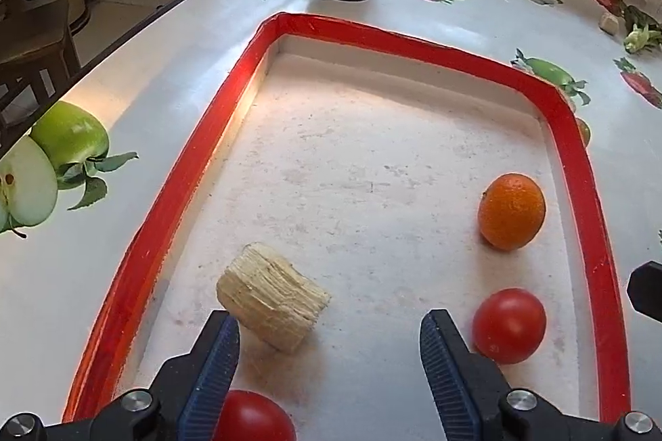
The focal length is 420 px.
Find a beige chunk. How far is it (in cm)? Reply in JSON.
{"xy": [260, 288], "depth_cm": 14.2}
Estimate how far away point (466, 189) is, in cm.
21.8
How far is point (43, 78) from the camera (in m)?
1.198
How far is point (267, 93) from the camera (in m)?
0.243
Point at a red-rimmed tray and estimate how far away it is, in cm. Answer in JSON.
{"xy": [129, 297], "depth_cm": 13.6}
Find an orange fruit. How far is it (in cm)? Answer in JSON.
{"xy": [512, 203], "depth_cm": 17.6}
